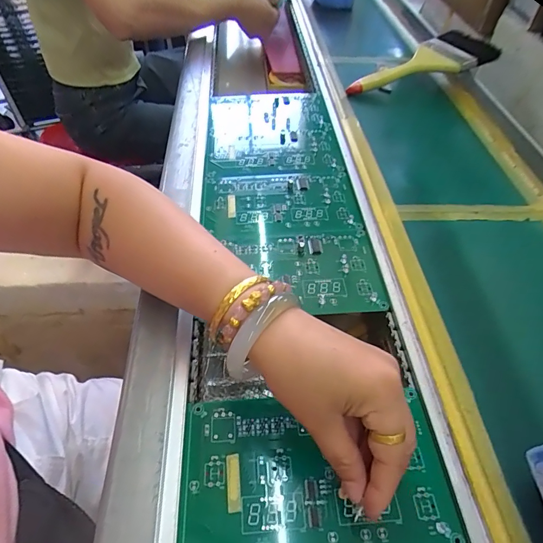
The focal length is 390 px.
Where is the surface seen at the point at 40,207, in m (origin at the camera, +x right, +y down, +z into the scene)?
(-0.170, -0.047, 0.290)

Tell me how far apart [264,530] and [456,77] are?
1.986 ft

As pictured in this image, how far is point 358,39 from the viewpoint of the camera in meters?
0.775

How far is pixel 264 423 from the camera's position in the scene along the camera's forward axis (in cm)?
28.1

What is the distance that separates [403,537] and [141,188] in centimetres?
29.9

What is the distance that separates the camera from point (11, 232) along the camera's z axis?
0.290 metres

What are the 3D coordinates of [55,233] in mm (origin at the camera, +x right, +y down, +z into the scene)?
(-168, -29, 307)

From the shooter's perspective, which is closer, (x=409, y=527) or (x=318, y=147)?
(x=409, y=527)

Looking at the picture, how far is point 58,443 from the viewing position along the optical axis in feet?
1.245

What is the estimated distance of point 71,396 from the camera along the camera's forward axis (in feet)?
1.436

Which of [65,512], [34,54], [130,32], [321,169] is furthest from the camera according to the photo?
[34,54]

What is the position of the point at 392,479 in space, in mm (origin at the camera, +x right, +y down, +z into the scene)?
(64, 110, 209)

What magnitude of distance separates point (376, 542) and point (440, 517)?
0.143 ft

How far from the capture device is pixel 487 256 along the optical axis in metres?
0.393

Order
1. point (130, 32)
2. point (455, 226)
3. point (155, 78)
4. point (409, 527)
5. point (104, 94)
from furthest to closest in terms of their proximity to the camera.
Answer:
point (155, 78) > point (104, 94) > point (130, 32) > point (455, 226) > point (409, 527)

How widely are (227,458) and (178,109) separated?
0.484 m

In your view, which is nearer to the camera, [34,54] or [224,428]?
[224,428]

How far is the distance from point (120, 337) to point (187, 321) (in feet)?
1.568

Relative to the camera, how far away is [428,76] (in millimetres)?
577

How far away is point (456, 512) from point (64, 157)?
1.220 feet

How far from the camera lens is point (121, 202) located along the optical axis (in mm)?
298

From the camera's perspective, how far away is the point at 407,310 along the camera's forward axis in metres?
0.334

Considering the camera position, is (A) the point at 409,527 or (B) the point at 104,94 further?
(B) the point at 104,94
